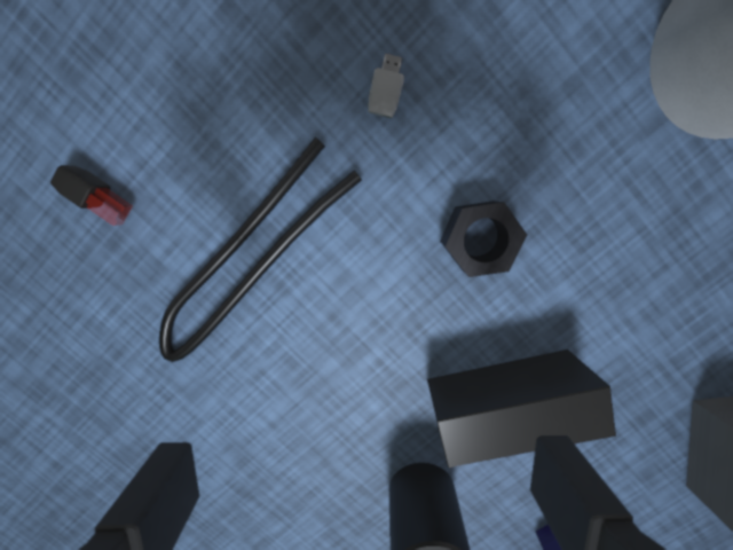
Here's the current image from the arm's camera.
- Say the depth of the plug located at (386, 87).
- The camera is 6.3 inches from the plug located at (386, 87).
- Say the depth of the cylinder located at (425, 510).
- The camera is 7.1 inches from the cylinder located at (425, 510).
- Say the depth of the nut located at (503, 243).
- The camera is 6.7 inches from the nut located at (503, 243).
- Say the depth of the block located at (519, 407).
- The camera is 6.3 inches from the block located at (519, 407).
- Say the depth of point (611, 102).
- The camera is 6.4 inches from point (611, 102).
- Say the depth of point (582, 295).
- The camera is 7.3 inches from point (582, 295).
